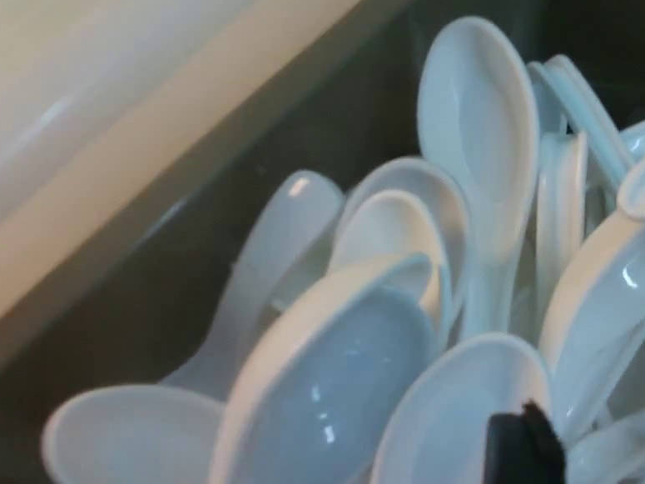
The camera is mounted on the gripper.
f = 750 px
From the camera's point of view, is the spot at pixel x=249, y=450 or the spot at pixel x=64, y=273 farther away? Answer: the spot at pixel x=64, y=273
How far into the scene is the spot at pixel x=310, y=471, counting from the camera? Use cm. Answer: approximately 20 cm
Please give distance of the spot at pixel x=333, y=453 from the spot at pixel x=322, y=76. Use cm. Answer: approximately 13 cm
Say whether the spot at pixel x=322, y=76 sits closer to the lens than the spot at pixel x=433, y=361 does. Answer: no
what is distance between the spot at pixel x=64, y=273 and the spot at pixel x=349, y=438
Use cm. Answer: approximately 11 cm
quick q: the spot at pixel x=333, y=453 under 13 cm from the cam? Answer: no
